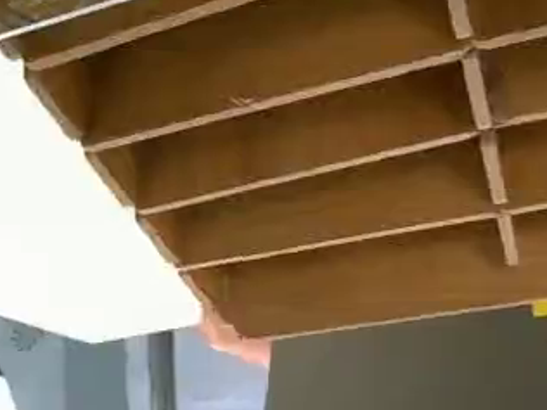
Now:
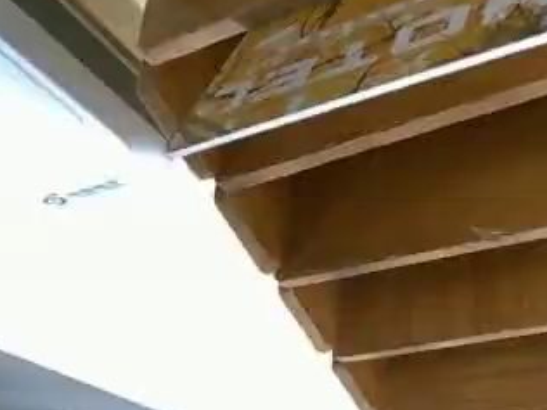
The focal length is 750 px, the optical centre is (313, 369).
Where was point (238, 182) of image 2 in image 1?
[42, 62]
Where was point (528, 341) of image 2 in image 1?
[287, 192]
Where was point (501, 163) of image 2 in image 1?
[246, 47]
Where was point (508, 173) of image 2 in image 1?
[252, 55]
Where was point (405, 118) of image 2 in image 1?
[167, 11]
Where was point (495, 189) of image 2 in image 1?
[243, 67]
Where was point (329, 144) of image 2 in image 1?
[110, 31]
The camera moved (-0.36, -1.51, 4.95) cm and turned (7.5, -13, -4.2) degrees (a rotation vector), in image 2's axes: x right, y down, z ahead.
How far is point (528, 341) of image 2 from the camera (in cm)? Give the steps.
Match in image 1: (287, 192)
Lens distortion: small
With the camera's turn undone = (287, 192) rotated by (-7.5, 13, 4.2) degrees = (467, 296)
Disparity in x = 467 - 528 = -61 px
Pixels from centre = 467 - 313 = 154 px
Depth = (focal length * move right - pixels from centre * move ahead) / disparity = (750 * (-0.36) - 154 * 4.95) / (-61) = (-270 - 762.3) / (-61) = -1032.3 / (-61) = 16.9 cm
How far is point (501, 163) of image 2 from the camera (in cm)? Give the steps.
Match in image 1: (246, 47)
Lens distortion: small
With the camera's turn undone = (246, 47) rotated by (-7.5, 13, 4.2) degrees = (436, 158)
Disparity in x = 436 - 501 = -65 px
Pixels from centre = 436 - 313 = 123 px
Depth = (focal length * move right - pixels from centre * move ahead) / disparity = (750 * (-0.36) - 123 * 4.95) / (-65) = (-270 - 608.85) / (-65) = -878.85 / (-65) = 13.5 cm
